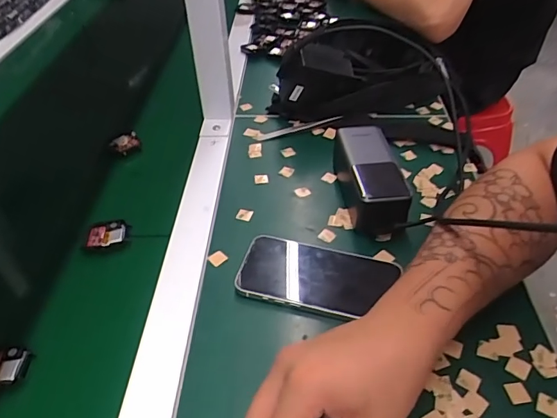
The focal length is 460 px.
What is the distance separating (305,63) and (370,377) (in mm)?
418

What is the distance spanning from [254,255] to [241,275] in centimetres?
2.8

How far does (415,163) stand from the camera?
0.569 metres

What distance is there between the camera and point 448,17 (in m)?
0.869

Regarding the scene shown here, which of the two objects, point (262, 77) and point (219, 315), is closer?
point (219, 315)

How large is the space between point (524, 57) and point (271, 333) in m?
1.068

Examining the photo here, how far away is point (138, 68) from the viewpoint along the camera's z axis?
1.648 m

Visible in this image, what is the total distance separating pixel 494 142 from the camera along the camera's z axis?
1308mm

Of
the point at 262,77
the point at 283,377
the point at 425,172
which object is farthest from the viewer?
the point at 262,77

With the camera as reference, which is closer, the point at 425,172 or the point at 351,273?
the point at 351,273

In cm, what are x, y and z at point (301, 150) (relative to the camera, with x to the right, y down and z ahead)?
(2.9, -7.5, 59.0)

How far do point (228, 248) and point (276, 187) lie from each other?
0.112 m

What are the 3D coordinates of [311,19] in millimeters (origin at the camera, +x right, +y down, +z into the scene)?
(67, -386, 930)

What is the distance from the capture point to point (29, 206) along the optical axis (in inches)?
35.03

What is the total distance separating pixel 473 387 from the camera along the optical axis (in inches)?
13.73

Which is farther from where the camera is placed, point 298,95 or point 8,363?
point 298,95

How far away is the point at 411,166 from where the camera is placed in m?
0.565

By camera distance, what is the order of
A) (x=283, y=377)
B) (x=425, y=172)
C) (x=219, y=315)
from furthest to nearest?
1. (x=425, y=172)
2. (x=219, y=315)
3. (x=283, y=377)

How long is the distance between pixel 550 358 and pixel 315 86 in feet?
1.321

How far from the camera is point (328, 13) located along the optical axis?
3.082 ft

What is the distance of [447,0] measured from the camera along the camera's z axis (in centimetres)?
86.3

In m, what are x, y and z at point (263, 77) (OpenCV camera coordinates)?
(-0.026, -0.226, 0.785)

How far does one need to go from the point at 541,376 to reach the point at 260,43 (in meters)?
0.693
